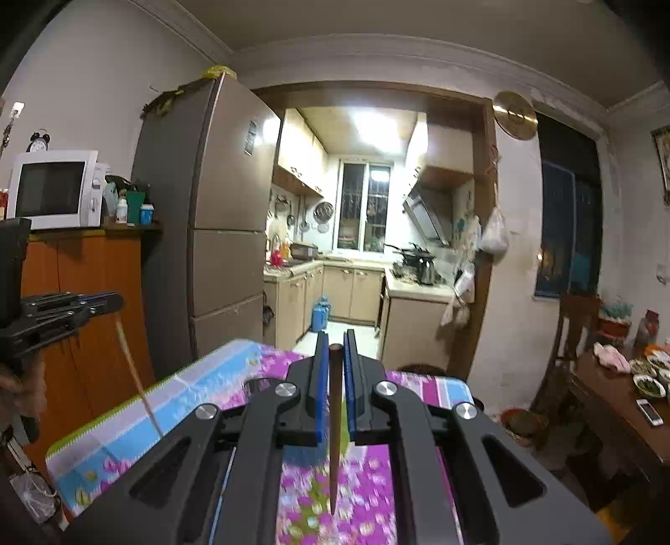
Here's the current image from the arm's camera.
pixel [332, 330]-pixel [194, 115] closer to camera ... pixel [194, 115]
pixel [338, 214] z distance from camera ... 366 centimetres
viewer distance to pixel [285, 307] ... 205 centimetres
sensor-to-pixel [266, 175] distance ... 130 centimetres
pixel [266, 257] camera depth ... 249 centimetres
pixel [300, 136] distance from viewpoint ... 230 centimetres
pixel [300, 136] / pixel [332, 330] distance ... 222 centimetres
